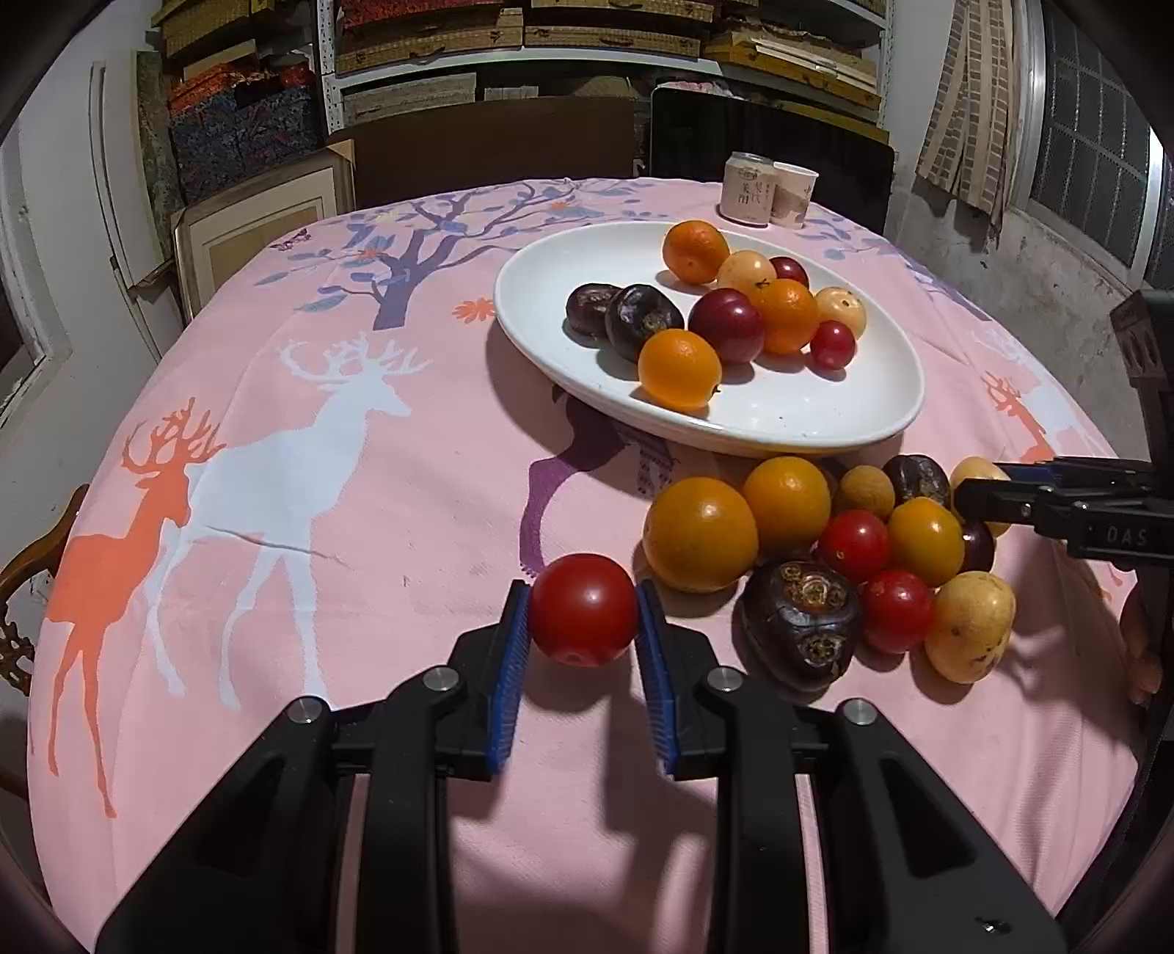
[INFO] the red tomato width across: 27 millimetres
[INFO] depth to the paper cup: 440 millimetres
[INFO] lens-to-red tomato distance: 104 millimetres
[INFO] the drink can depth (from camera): 425 millimetres
